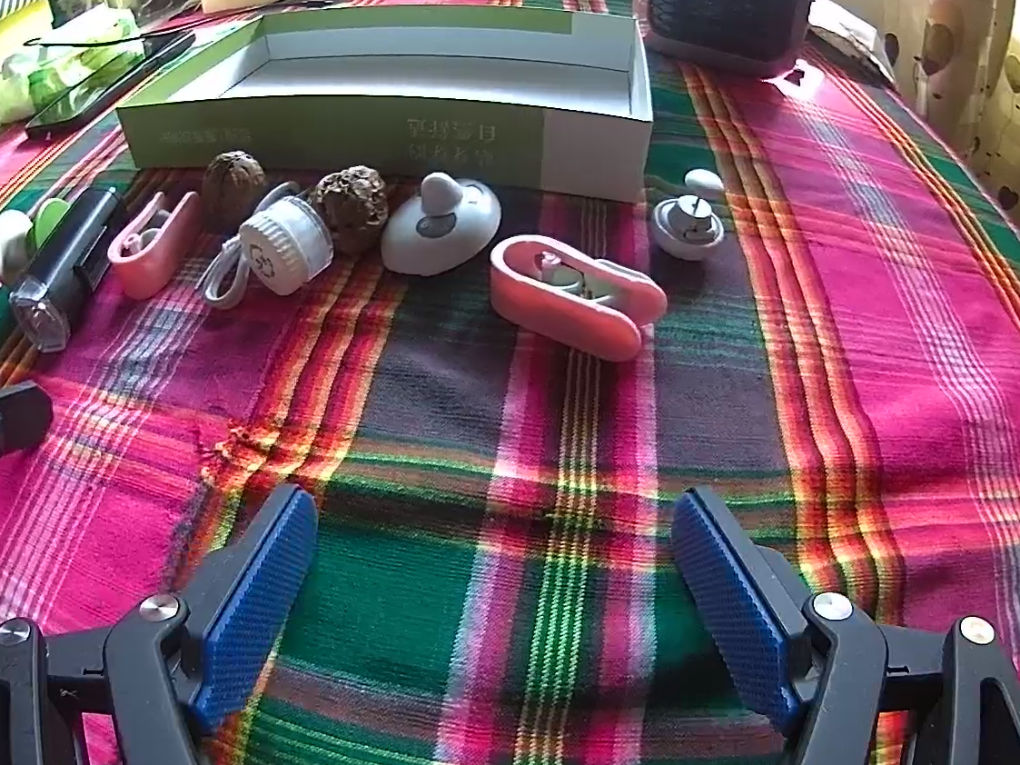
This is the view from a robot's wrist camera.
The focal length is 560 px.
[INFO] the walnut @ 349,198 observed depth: 16 cm
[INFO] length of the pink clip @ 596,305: 5 cm
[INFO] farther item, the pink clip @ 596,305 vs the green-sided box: the green-sided box
